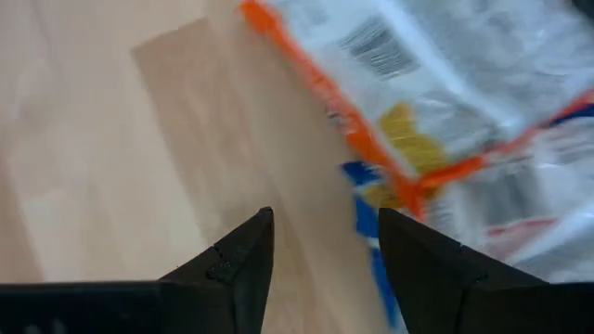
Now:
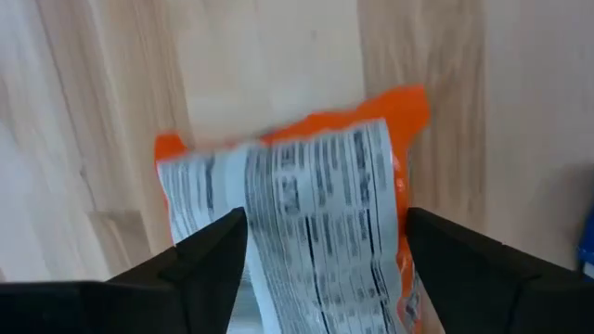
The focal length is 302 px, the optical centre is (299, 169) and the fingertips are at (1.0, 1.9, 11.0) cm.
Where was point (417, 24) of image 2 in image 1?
[195, 105]
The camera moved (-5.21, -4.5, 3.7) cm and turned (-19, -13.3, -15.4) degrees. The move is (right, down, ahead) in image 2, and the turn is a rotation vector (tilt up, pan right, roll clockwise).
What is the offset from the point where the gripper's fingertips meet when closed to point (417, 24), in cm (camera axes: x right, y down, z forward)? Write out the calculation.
Same point in image 1: (195, 105)
Lens distortion: small
Corrected for the turn = (195, 105) rotated by (19, 13.3, 15.4) degrees = (296, -25)
Parallax in x = 296 - 417 = -121 px
Pixels from centre = 296 - 299 = -3 px
Depth = (focal length · move right - pixels from centre · move ahead) / parallax = (302 · (-5.21) - (-3) · 3.7) / (-121) = (-1573.42 - (-11.1)) / (-121) = -1562.32 / (-121) = 12.9 cm
Right of the camera = (x - centre x) · depth / focal length = (417 - 299) · 12.9 / 302 = 5.0 cm
Down from the camera = (y - centre y) · depth / focal length = (24 - 169) · 12.9 / 302 = -6.2 cm
From the fingertips = (right, down, depth) - fingertips = (5.0, -6.2, 12.9) - (1.0, 1.9, 11.0) = (4.0, -8.1, 1.9) cm
If I closed now, would that point be between the fingertips? no
